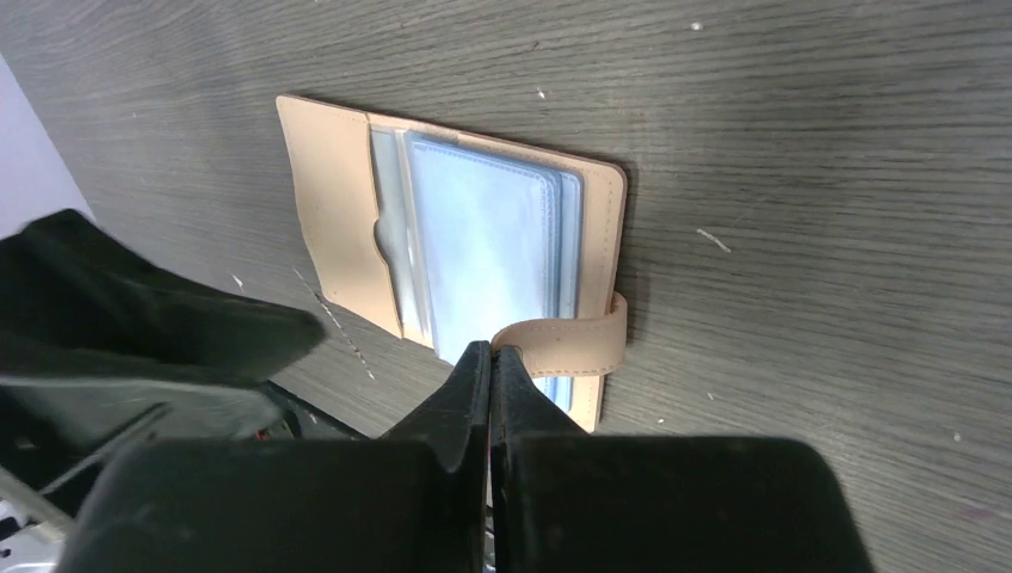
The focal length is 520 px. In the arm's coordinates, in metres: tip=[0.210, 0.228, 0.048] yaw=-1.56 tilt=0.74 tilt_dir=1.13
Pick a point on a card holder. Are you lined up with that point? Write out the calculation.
Card holder: at (571, 346)
Spot straight below the gripper: (552, 307)
Offset right in the image ≈ 0.015 m
Offset up in the image ≈ -0.001 m
Image right, in the arm's axes = (cos(yaw), sin(yaw)) = (cos(-1.56), sin(-1.56)) = (0.011, -1.000)
Image up, in the arm's axes = (-sin(yaw), cos(yaw)) = (1.000, 0.011)
Move = offset right * image right + offset up * image up = 0.015 * (0.011, -1.000) + (-0.001) * (1.000, 0.011) = (-0.001, -0.015) m
Goal = tip + move = (0.210, 0.228) + (-0.001, -0.015) = (0.209, 0.213) m
Distance to move = sqrt((-0.001)^2 + (-0.015)^2) = 0.015 m
Lined up (within 0.02 m)? 0.015 < 0.02, so yes
